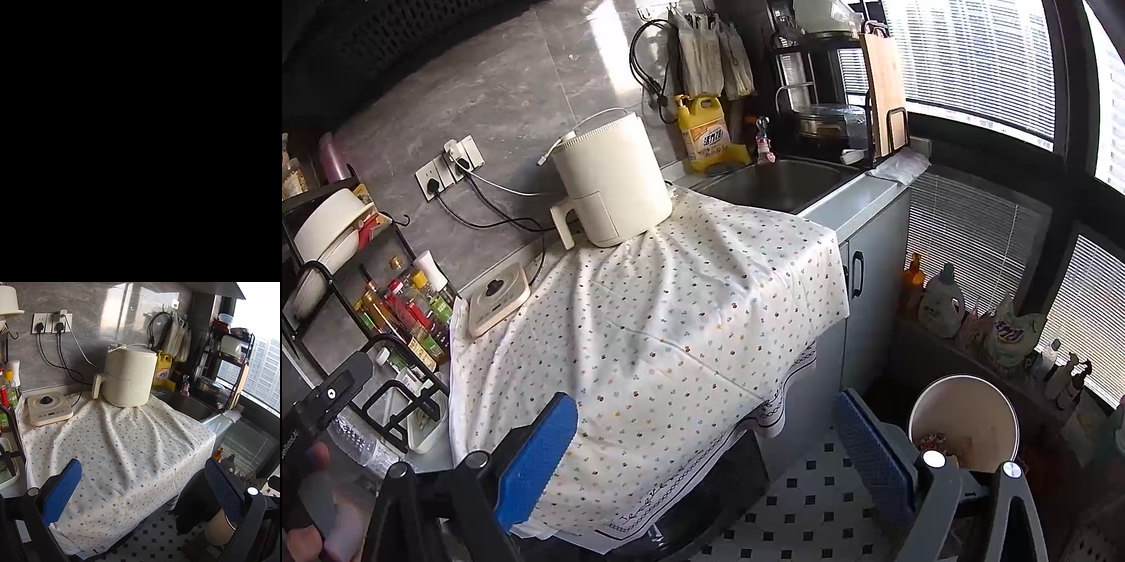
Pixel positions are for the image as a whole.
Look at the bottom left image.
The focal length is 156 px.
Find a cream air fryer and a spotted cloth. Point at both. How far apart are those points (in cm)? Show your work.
Cream air fryer: pixel (128, 375), depth ≈ 60.6 cm
Spotted cloth: pixel (117, 446), depth ≈ 46.0 cm
Gap in the image plane ≈ 25.4 cm
Depth gap = 60.6 − 46.0 = 14.6 cm
Straight-line distance = √(gap in the image plane² + depth gap²) = √(25.4² + 14.6²) = 29.3 cm
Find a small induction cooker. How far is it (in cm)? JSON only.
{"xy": [49, 411], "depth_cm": 50.6}
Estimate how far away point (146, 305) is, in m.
0.724
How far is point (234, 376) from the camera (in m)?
1.019
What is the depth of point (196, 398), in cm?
99.5
